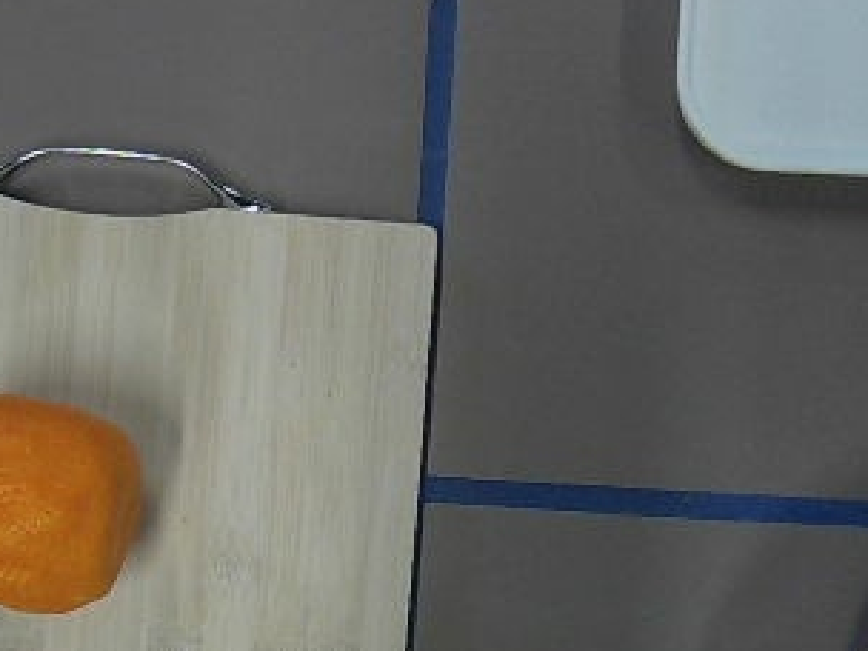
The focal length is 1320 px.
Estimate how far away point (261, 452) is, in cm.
48.0
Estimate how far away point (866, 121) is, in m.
0.477
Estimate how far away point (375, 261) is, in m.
0.477
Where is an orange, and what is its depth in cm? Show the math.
Pixel: (29, 486)
Opposite edges: (6, 607), (46, 403)
Span in pixels = √((46 - 6)² + (607 - 403)²) = 208 px
Actual span ≈ 6.7 cm
Distance = focal length · actual span / span in pixels = 1320 · 6.7 / 208 = 42.5 cm
